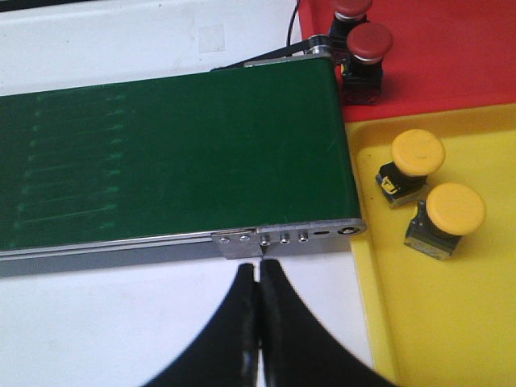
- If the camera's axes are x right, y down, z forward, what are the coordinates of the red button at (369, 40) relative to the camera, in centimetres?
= 9.6, -12.0, 33.4
